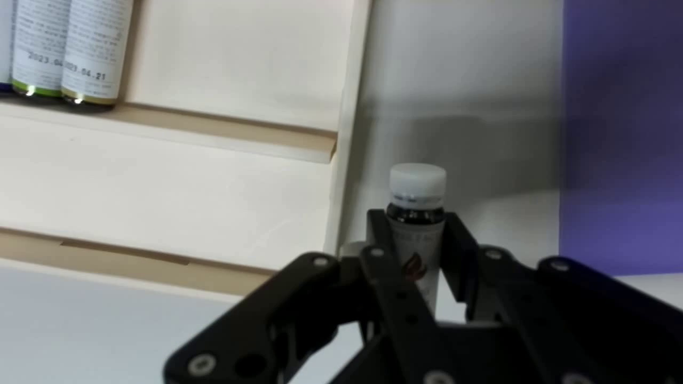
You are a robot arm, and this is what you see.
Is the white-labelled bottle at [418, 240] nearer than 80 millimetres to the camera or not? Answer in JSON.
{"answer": false}
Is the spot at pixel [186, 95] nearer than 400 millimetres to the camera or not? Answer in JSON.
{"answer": true}
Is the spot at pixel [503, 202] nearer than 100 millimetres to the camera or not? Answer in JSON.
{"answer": false}
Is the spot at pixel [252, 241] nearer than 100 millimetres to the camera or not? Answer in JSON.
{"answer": false}
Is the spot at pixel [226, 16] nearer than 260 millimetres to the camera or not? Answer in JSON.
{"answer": true}
